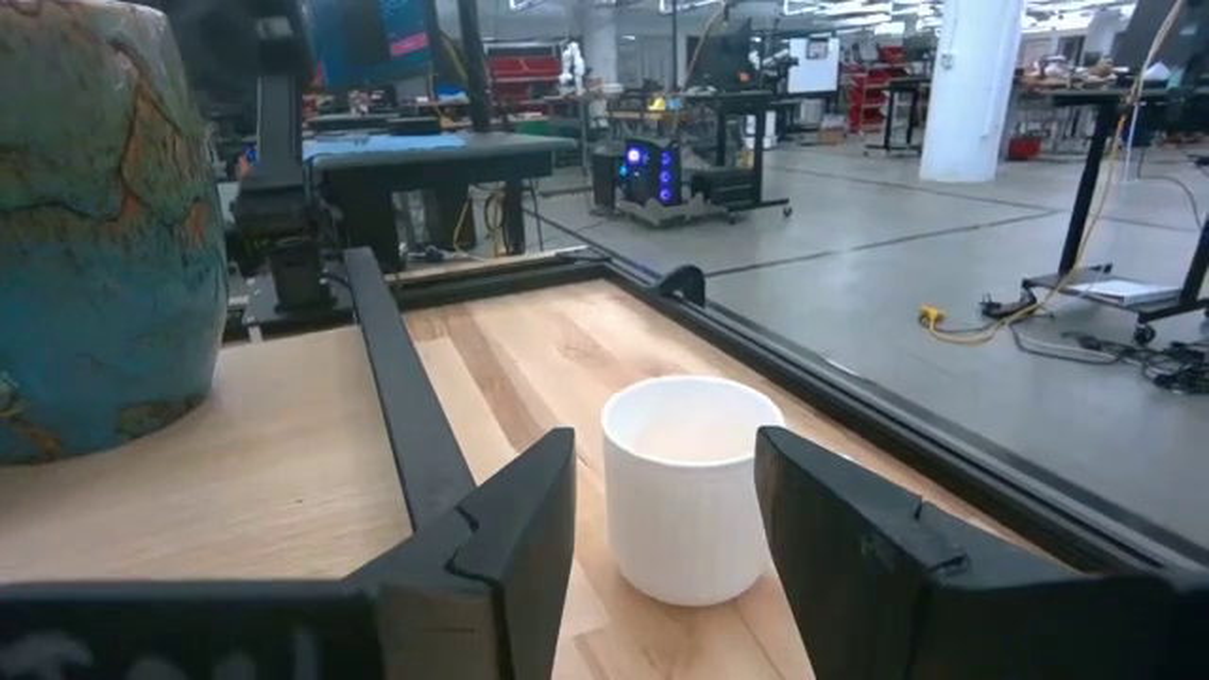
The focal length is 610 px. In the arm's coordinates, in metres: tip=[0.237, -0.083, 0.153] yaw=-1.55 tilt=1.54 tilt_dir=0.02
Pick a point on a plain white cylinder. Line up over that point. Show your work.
Plain white cylinder: at (686, 527)
Going straight down, the gripper lands: below the image
Offset right in the image ≈ 0.027 m
Offset up in the image ≈ 0.132 m
Image right, in the arm's axes = (cos(yaw), sin(yaw)) = (cos(-1.55), sin(-1.55)) = (0.021, -1.000)
Image up, in the arm's axes = (-sin(yaw), cos(yaw)) = (1.000, 0.021)
Move = offset right × image right + offset up × image up = 0.027 × (0.021, -1.000) + 0.132 × (1.000, 0.021) = (0.133, -0.024) m
Target = tip + move = (0.237, -0.083) + (0.133, -0.024) = (0.370, -0.107) m
Distance to move = √(0.133² + (-0.024)²) = 0.135 m
Lined up before moving (within 0.02 m)? 0.135 ≥ 0.02, so no
